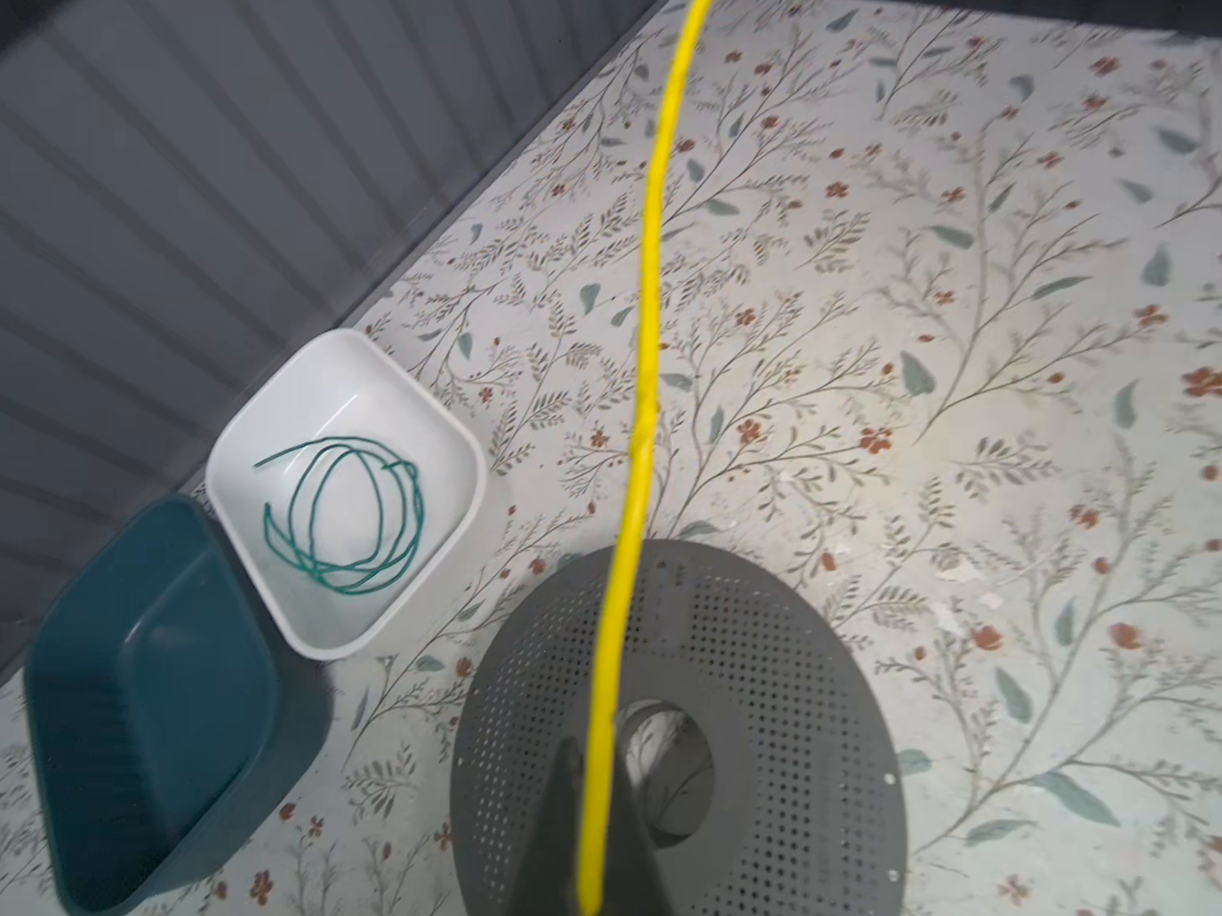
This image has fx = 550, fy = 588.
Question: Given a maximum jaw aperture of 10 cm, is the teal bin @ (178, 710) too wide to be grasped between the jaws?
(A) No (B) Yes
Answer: (B)

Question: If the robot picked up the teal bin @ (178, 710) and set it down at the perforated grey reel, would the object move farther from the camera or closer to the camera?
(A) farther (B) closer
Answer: (B)

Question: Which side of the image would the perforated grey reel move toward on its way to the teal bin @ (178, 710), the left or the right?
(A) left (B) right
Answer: (A)

